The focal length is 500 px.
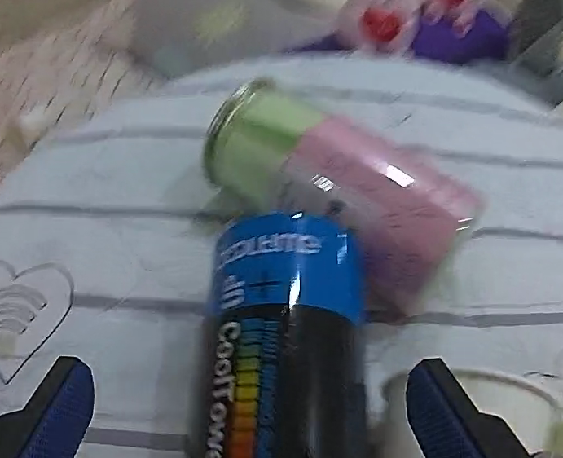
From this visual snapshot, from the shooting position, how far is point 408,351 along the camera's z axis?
0.630ft

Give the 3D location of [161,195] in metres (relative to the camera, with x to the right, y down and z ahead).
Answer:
(-0.057, -0.016, 0.236)

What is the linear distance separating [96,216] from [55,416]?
0.150 metres

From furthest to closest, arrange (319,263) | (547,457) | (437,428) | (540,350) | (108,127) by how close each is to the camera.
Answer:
1. (108,127)
2. (540,350)
3. (319,263)
4. (437,428)
5. (547,457)

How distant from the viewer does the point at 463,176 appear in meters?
0.266

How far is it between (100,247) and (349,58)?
0.223m

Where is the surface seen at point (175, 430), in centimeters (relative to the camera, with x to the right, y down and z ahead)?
(-3.6, 7.0, 16.3)

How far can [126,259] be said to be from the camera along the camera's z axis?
0.687 ft

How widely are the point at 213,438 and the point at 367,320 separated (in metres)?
0.092

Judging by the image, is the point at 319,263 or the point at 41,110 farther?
the point at 41,110

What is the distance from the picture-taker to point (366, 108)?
0.981 feet

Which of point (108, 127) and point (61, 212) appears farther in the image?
point (108, 127)

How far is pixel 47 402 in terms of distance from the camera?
87 mm

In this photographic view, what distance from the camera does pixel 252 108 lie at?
205mm

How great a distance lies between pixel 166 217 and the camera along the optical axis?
0.227 meters

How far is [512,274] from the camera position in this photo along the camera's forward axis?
8.76 inches

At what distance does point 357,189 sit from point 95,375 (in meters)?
0.120

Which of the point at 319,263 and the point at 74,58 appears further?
the point at 74,58

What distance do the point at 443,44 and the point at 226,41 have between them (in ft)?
1.533

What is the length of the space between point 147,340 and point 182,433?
0.134ft

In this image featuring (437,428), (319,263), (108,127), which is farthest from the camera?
(108,127)

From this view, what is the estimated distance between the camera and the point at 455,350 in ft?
0.637

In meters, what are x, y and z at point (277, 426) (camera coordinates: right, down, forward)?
(-0.001, 0.052, 0.126)
